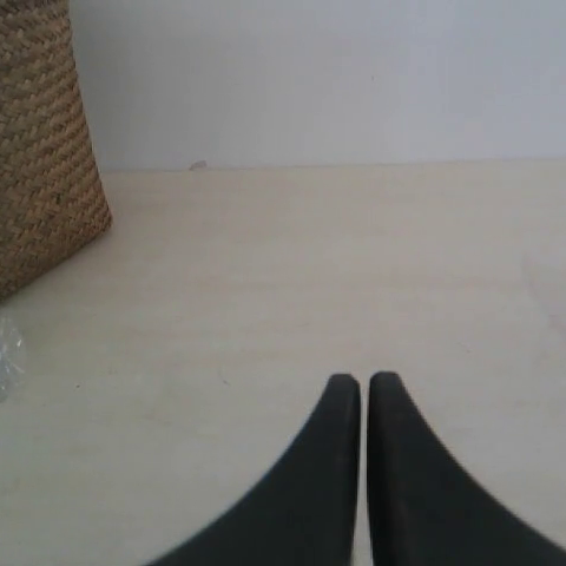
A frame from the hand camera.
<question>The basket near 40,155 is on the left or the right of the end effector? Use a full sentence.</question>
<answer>Relative to my fingers, the basket near 40,155 is on my left.</answer>
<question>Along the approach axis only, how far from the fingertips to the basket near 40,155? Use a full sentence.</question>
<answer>Along where the gripper points, the separation between its tips and the basket near 40,155 is 0.370 m.</answer>
